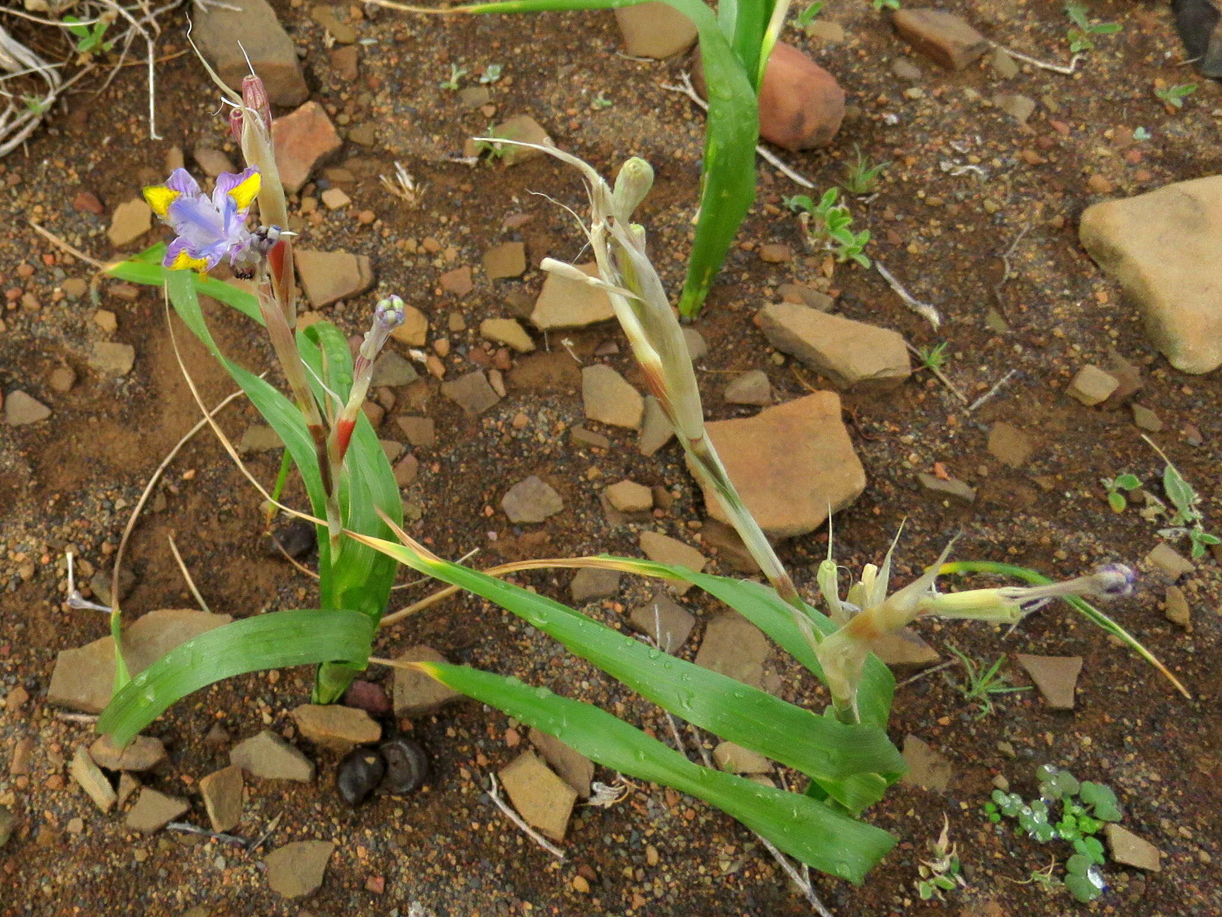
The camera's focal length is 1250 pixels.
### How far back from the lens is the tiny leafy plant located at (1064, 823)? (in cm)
It's 36.4 cm away.

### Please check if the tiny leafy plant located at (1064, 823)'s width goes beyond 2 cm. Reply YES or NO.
YES.

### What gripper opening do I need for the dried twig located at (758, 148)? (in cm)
Maybe 0.3 cm.

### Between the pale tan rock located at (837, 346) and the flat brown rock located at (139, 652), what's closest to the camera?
The flat brown rock is nearer the lens.

